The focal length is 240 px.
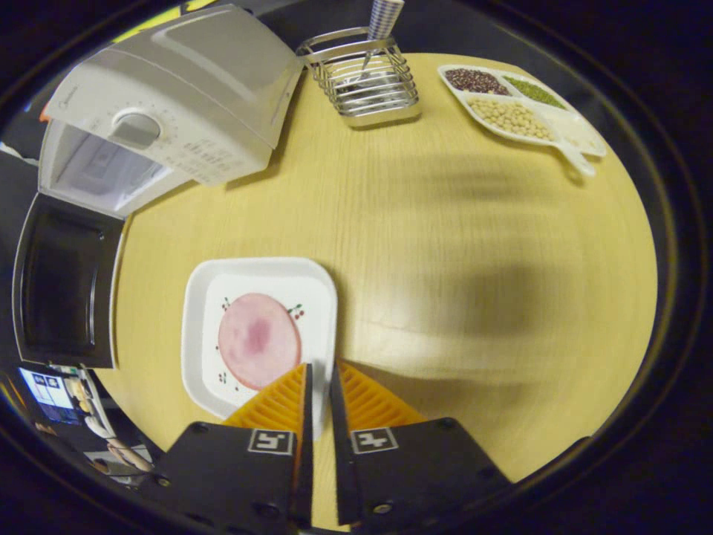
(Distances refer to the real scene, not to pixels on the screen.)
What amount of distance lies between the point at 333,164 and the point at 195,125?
4.44 inches

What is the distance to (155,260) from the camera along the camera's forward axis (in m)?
0.234

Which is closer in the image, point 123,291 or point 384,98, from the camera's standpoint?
point 384,98

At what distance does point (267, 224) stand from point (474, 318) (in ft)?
0.568

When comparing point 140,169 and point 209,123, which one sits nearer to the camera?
point 209,123

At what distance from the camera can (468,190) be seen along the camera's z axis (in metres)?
0.142

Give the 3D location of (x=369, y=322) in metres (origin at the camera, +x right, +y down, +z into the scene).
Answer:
(0.009, 0.039, 0.146)

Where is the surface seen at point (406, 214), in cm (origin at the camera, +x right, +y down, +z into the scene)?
(3.4, -3.9, 15.2)

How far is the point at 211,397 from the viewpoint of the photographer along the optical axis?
146 mm

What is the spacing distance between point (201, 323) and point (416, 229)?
19.7 centimetres

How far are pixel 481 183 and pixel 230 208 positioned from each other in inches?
8.65

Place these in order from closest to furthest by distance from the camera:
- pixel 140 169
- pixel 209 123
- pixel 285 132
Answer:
pixel 209 123 → pixel 285 132 → pixel 140 169

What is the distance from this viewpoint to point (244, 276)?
0.566ft

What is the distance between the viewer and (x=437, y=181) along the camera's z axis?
0.149 meters

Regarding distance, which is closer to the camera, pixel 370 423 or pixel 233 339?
pixel 370 423

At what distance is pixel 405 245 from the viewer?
0.149m

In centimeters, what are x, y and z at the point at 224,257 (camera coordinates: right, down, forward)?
(-11.8, -1.1, 19.1)

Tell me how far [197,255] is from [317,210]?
143mm

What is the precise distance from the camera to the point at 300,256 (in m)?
0.168

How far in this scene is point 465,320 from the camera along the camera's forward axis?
13.0cm

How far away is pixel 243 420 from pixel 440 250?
0.482ft

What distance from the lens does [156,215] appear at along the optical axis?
259 mm

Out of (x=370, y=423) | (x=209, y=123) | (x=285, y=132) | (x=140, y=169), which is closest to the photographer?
(x=370, y=423)
